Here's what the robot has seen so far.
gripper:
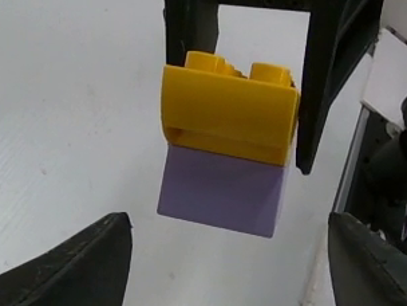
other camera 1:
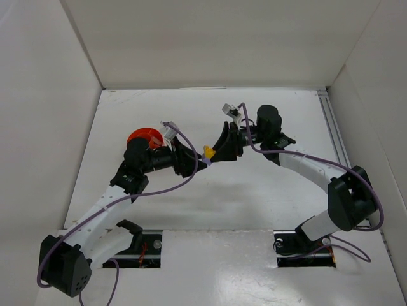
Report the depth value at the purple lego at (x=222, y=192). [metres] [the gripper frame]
0.135 meters
